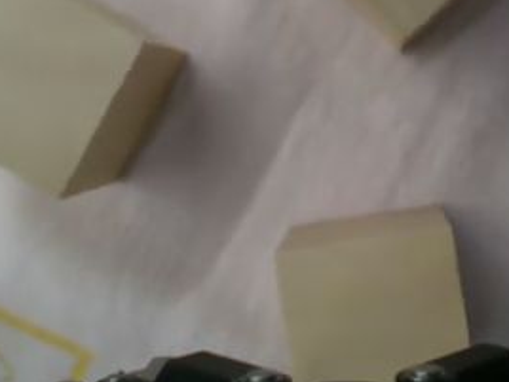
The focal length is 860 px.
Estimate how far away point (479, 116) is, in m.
0.337
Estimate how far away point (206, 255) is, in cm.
34.1
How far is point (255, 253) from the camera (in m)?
0.341
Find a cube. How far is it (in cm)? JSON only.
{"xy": [367, 268], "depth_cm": 28.3}
